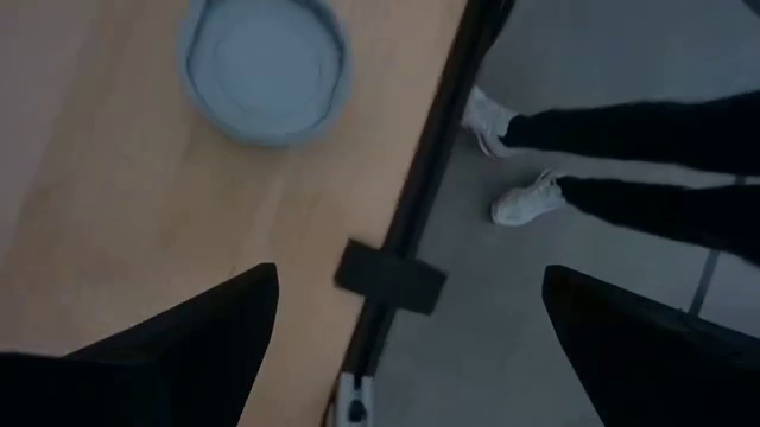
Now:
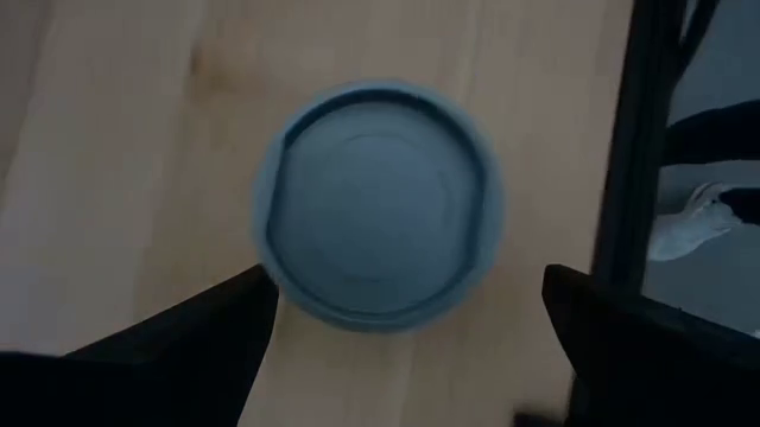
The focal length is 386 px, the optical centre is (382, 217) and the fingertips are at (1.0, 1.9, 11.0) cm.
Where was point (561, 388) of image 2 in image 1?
[382, 226]
